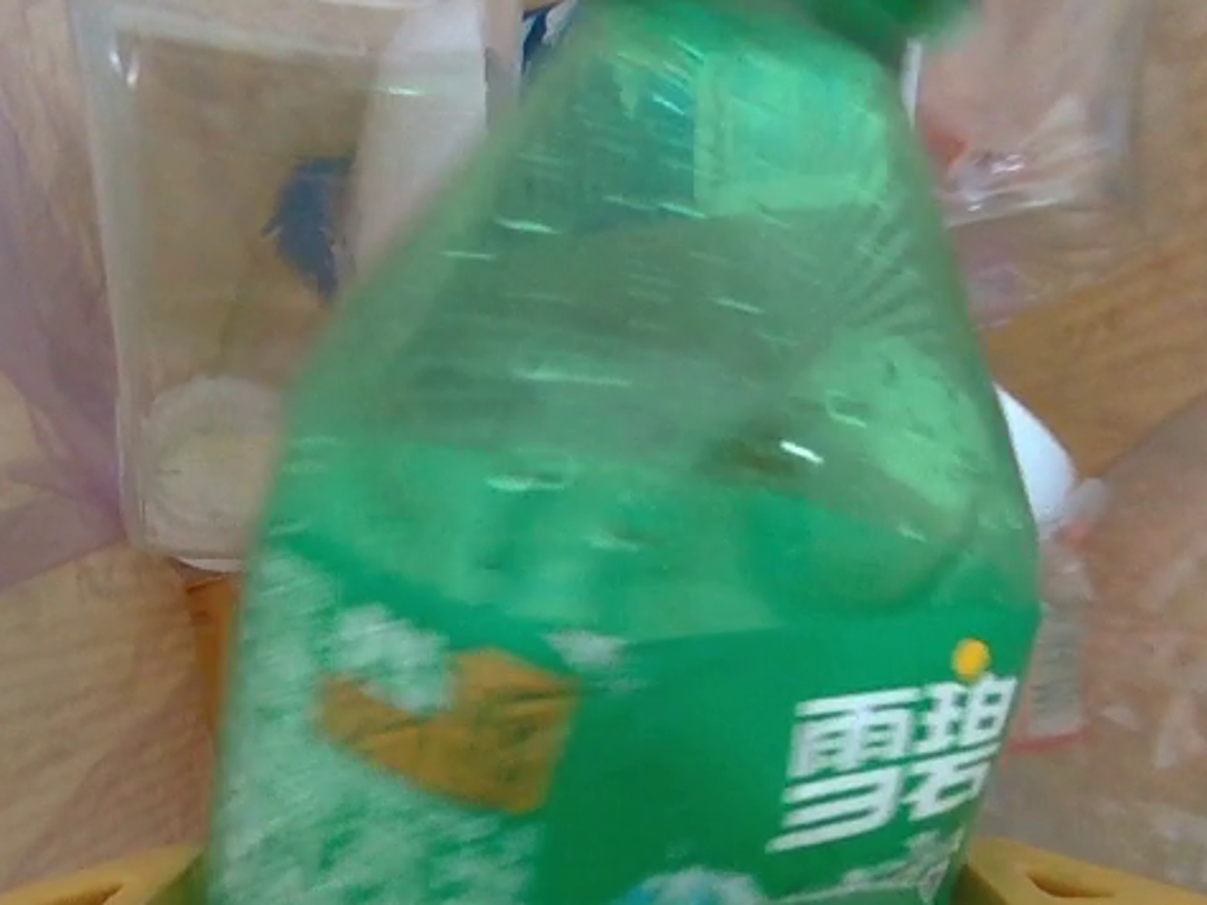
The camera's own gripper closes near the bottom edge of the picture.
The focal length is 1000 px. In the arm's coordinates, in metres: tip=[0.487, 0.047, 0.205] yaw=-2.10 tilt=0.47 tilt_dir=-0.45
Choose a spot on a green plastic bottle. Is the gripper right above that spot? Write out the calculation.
Green plastic bottle: at (613, 624)
Spot straight below the gripper: (571, 891)
Offset right in the image ≈ 0.004 m
Offset up in the image ≈ 0.028 m
Image right, in the arm's axes = (cos(yaw), sin(yaw)) = (cos(-2.10), sin(-2.10)) = (-0.505, -0.863)
Image up, in the arm's axes = (-sin(yaw), cos(yaw)) = (0.863, -0.505)
Move = offset right * image right + offset up * image up = 0.004 * (-0.505, -0.863) + 0.028 * (0.863, -0.505) = (0.022, -0.018) m
Goal = tip + move = (0.487, 0.047) + (0.022, -0.018) = (0.509, 0.029) m
Distance to move = sqrt(0.022^2 + (-0.018)^2) = 0.028 m
Lined up (within 0.02 m)? 0.028 >= 0.02, so no
